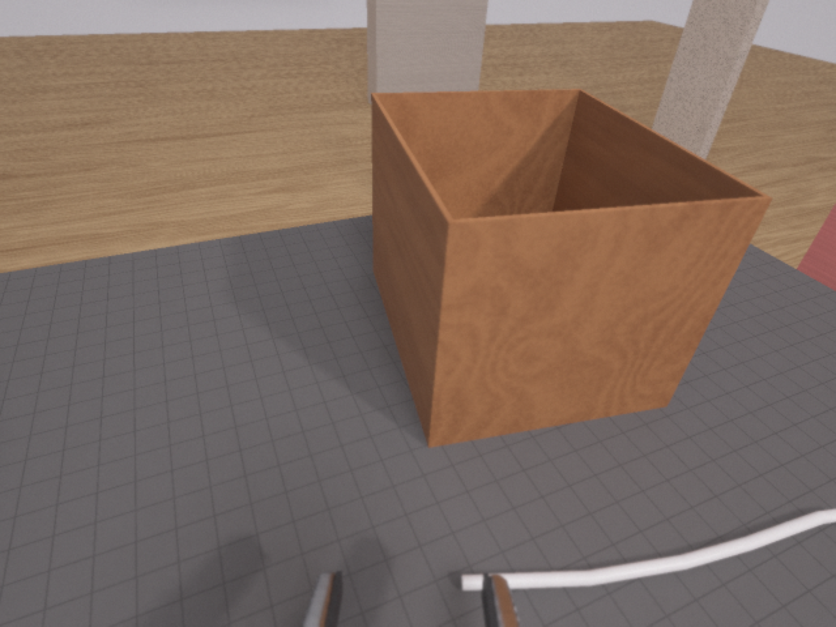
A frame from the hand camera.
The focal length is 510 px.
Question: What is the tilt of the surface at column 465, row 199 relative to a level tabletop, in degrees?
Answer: 90

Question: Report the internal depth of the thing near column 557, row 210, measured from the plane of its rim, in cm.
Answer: 8.7

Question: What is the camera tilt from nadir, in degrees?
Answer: 52

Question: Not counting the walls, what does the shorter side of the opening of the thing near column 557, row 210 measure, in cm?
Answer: 9.4

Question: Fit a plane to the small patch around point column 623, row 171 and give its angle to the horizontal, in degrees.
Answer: 90

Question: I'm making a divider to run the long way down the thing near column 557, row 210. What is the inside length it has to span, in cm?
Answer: 11.2

